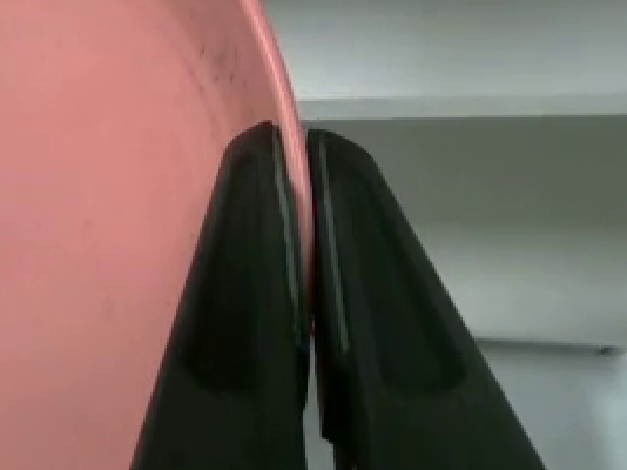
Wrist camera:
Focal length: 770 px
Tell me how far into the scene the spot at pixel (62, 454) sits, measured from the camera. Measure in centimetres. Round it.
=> About 16 cm from the camera.
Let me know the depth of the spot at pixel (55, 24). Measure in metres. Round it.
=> Approximately 0.15 m.
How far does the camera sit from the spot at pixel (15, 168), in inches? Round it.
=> Maybe 6 in.
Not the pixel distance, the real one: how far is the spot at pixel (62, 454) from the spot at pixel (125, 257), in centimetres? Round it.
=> Roughly 4 cm in a straight line.
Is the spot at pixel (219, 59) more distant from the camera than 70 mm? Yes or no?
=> Yes
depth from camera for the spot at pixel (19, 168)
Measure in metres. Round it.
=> 0.16 m from the camera.
